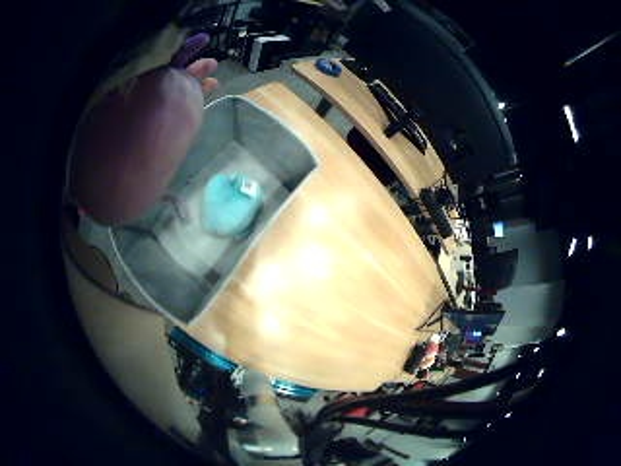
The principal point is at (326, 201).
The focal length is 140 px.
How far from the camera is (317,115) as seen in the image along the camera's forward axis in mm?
477

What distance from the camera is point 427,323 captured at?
648mm

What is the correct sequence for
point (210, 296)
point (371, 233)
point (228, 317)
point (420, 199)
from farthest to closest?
point (420, 199) > point (371, 233) > point (228, 317) > point (210, 296)

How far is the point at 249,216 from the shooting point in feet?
0.871

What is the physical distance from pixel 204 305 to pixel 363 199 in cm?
49.1

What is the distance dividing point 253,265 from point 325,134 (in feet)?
1.507

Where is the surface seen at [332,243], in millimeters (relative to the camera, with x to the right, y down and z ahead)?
(24, 85, 407)

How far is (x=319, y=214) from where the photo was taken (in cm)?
40.5

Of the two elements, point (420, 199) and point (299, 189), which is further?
point (420, 199)

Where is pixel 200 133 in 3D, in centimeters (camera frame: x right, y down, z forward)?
(-23.1, -15.2, 19.5)

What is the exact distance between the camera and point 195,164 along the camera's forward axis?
9.44 inches

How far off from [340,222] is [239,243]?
277 mm

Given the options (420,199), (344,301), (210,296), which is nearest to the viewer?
(210,296)

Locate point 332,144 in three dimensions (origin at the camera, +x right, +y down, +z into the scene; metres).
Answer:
(0.030, -0.241, 0.477)

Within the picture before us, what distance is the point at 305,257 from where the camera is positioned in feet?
1.203

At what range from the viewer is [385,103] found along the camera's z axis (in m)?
0.554

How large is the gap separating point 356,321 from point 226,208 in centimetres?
47.7

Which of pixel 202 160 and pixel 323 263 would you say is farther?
pixel 323 263

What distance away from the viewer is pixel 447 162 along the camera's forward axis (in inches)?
19.79

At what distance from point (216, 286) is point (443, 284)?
1.243m

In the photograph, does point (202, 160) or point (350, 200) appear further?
point (350, 200)

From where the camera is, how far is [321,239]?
1.292 feet

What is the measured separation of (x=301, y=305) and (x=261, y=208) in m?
0.264
